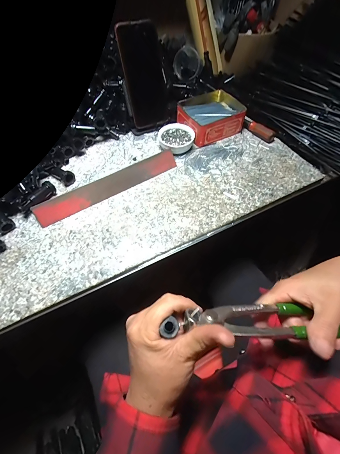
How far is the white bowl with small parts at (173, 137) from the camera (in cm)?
45.7
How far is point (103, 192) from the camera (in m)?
0.39
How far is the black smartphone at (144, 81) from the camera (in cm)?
43.3
